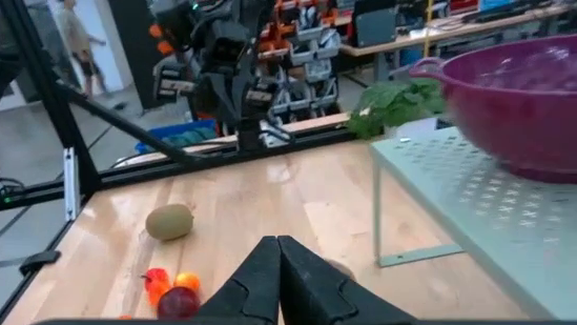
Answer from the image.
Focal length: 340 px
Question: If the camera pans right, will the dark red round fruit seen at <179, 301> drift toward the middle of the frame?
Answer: no

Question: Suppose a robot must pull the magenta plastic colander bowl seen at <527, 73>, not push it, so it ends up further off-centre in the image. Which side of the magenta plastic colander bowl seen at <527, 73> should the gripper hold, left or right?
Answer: right

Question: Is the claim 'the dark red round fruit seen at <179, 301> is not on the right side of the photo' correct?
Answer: yes

